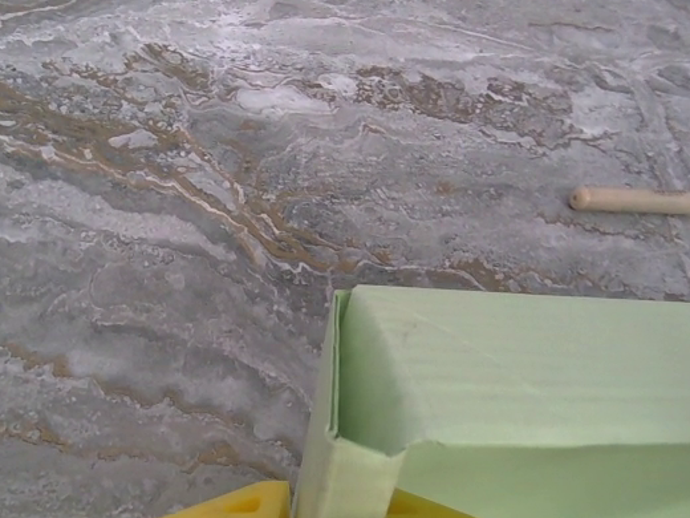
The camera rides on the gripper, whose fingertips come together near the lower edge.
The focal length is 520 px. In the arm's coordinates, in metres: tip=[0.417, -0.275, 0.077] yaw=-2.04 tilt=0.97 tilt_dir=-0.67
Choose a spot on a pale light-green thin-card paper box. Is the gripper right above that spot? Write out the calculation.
Pale light-green thin-card paper box: pixel (515, 379)
Spot straight below the gripper: (316, 509)
Offset right in the picture ≈ 0.016 m
Offset up in the picture ≈ 0.012 m
Picture right, in the arm's axes = (cos(yaw), sin(yaw)) = (cos(-2.04), sin(-2.04)) = (-0.452, -0.892)
Picture up, in the arm's axes = (-sin(yaw), cos(yaw)) = (0.892, -0.452)
Move = offset right * picture right + offset up * picture up = 0.016 * (-0.452, -0.892) + 0.012 * (0.892, -0.452) = (0.003, -0.020) m
Goal = tip + move = (0.417, -0.275) + (0.003, -0.020) = (0.420, -0.295) m
Length of the move = sqrt(0.003^2 + (-0.020)^2) = 0.02022 m
Lined up (within 0.02 m)? 0.02022 >= 0.02, so no
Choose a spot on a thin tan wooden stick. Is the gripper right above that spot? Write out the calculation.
Thin tan wooden stick: pixel (646, 198)
Spot straight below the gripper: (316, 509)
Offset right in the picture ≈ 0.169 m
Offset up in the picture ≈ 0.144 m
Picture right, in the arm's axes = (cos(yaw), sin(yaw)) = (cos(-2.04), sin(-2.04)) = (-0.452, -0.892)
Picture up, in the arm's axes = (-sin(yaw), cos(yaw)) = (0.892, -0.452)
Move = offset right * picture right + offset up * picture up = 0.169 * (-0.452, -0.892) + 0.144 * (0.892, -0.452) = (0.052, -0.216) m
Goal = tip + move = (0.417, -0.275) + (0.052, -0.216) = (0.469, -0.491) m
Length of the move = sqrt(0.052^2 + (-0.216)^2) = 0.222 m
Lined up (within 0.02 m)? 0.222 >= 0.02, so no
